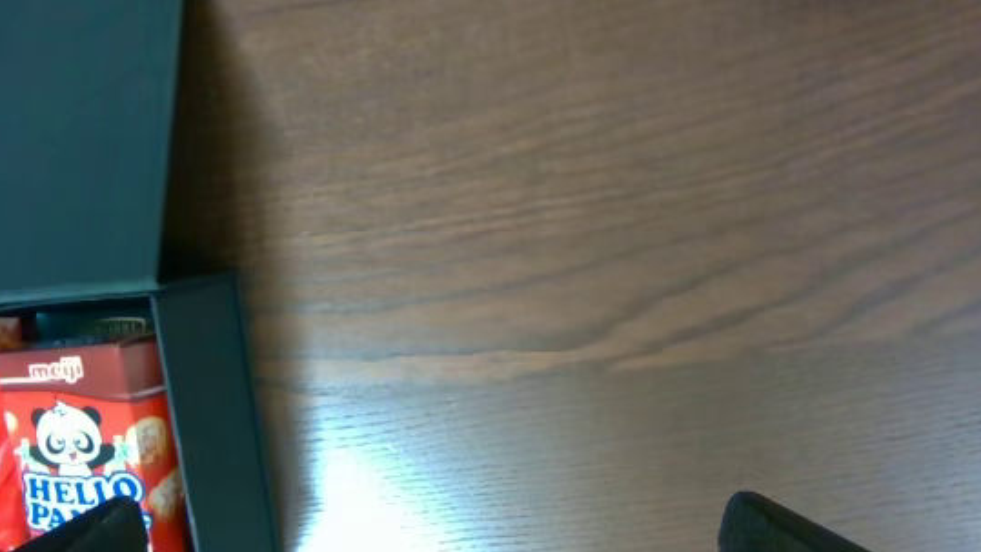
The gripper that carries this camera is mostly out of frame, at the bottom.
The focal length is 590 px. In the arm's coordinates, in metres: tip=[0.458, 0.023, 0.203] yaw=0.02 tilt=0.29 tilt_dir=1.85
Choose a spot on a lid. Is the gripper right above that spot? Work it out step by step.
Lid: pixel (11, 97)
Spot straight below the gripper: (458, 331)
Offset right in the image ≈ -0.201 m
Offset up in the image ≈ 0.110 m
Image right, in the arm's axes = (cos(yaw), sin(yaw)) = (cos(0.02), sin(0.02)) = (1.000, 0.020)
Image up, in the arm's axes = (-sin(yaw), cos(yaw)) = (-0.020, 1.000)
Move = offset right · image right + offset up · image up = -0.201 · (1.000, 0.020) + 0.110 · (-0.020, 1.000) = (-0.203, 0.106) m
New position = tip + move = (0.458, 0.023) + (-0.203, 0.106) = (0.255, 0.129) m
Length of the move = √((-0.203)² + 0.106²) = 0.229 m
Lined up (within 0.02 m)? 0.229 ≥ 0.02, so no
